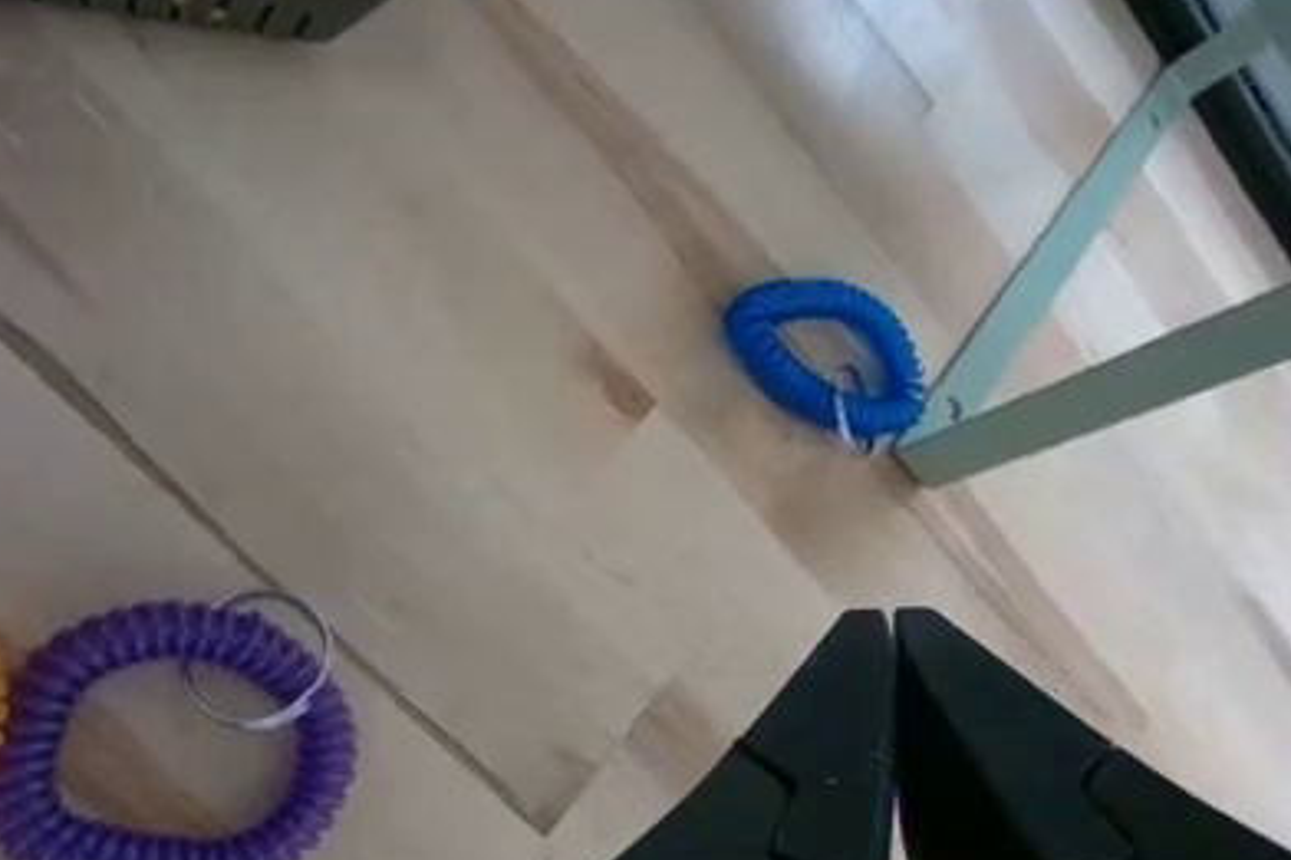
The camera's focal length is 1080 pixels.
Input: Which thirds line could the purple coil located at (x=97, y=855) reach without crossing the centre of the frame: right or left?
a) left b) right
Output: a
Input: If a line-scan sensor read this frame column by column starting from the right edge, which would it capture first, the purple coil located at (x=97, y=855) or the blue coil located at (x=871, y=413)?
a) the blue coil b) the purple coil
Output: a
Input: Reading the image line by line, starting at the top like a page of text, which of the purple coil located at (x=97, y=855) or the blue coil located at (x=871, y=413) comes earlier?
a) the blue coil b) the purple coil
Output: a
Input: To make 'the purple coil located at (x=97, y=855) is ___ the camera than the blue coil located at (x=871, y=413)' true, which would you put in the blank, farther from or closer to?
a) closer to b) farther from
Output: a
